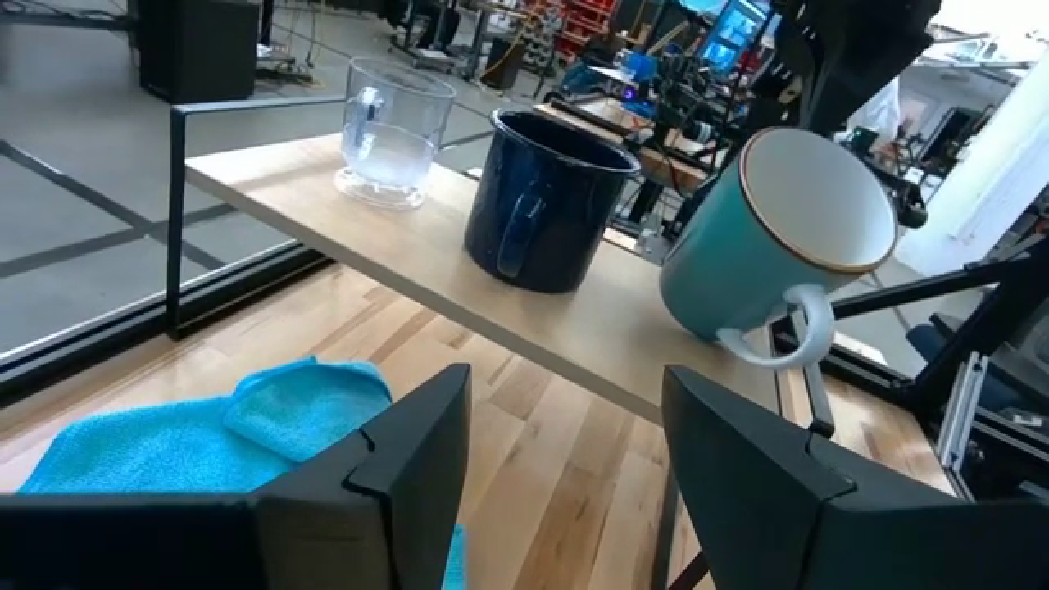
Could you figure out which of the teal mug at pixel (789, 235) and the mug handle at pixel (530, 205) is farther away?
mug handle

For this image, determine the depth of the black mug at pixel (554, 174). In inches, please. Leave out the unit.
11.6

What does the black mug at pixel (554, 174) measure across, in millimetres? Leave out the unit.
80

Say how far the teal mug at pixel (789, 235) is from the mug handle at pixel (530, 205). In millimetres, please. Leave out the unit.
136

